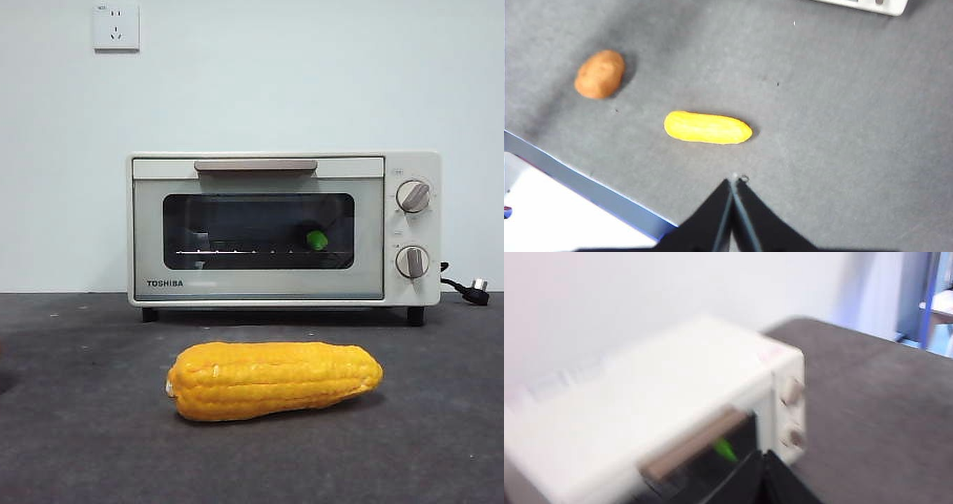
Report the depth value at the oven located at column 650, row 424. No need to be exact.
48 centimeters
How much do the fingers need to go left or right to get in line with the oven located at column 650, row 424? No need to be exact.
Left 12 centimeters
